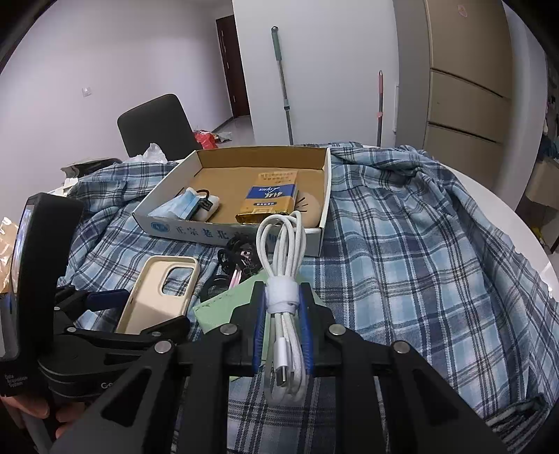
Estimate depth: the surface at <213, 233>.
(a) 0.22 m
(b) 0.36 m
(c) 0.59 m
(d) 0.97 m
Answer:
a
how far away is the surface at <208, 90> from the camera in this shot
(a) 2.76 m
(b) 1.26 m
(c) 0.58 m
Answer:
a
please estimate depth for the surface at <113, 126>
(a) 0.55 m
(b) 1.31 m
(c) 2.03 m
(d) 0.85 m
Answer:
b
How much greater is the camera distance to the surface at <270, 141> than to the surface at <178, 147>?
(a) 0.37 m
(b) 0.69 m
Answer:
a
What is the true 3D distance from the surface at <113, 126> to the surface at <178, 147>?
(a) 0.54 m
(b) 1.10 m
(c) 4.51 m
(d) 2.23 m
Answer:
b
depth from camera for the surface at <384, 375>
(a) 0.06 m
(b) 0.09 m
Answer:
a
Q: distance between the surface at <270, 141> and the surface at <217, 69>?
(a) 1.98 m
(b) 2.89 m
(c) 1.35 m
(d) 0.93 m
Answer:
b
